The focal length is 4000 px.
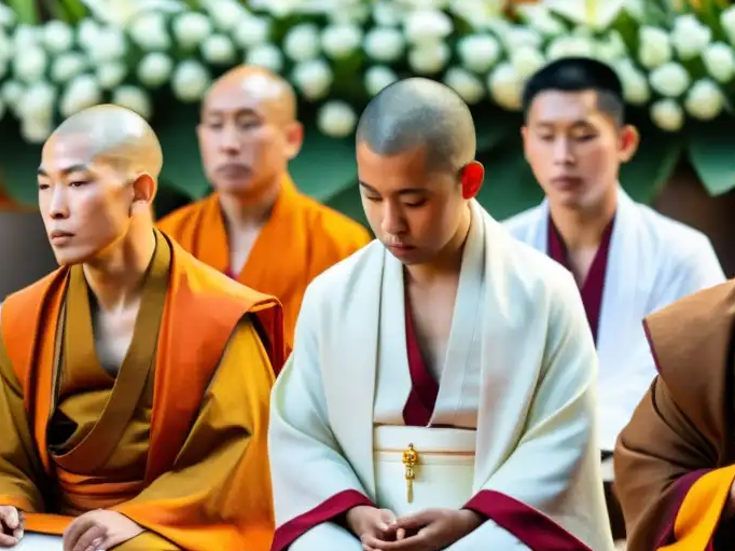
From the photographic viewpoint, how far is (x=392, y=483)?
315 inches

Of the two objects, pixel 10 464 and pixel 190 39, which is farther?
pixel 190 39

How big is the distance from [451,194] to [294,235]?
2.61m

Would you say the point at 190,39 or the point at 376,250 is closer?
the point at 376,250

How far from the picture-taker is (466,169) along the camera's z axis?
8085 millimetres

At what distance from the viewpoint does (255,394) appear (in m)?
8.64

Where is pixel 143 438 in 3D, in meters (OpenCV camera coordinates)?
(-0.47, 0.34, 8.47)

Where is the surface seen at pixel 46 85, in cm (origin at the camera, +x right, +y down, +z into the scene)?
(-92, -55, 1148)

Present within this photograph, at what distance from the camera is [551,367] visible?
8.04m

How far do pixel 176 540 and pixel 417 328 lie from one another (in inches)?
25.9

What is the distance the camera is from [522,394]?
792 cm

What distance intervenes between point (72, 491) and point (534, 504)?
1297 millimetres

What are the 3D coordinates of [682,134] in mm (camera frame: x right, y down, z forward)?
(852, -382, 10807)

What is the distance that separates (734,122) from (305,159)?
1.27 m

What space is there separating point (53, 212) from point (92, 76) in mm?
2935

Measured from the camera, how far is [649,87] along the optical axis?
1080 cm

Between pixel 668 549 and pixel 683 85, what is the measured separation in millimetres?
3454

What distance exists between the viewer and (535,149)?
33.9 feet

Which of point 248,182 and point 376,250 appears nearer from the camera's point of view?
point 376,250

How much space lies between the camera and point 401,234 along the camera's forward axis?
26.0ft

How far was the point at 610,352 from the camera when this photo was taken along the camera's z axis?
10.0 m
